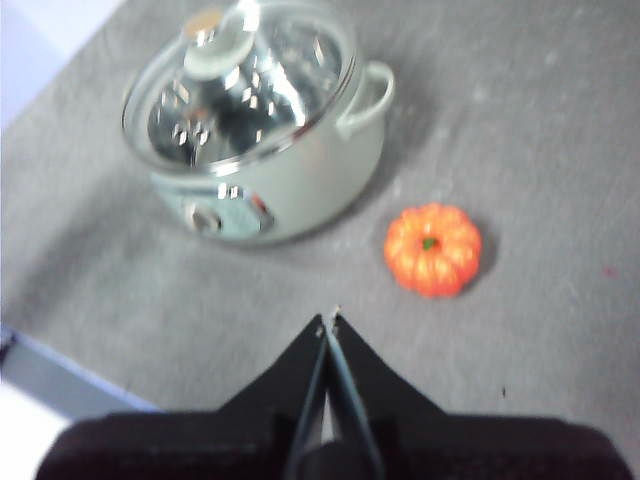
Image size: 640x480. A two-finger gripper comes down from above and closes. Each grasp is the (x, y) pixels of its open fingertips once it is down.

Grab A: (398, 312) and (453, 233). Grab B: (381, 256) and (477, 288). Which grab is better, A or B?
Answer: B

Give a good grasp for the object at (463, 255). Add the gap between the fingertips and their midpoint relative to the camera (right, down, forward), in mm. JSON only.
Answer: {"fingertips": [[382, 265], [485, 246]], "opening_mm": 90, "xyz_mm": [93, 16, 399]}

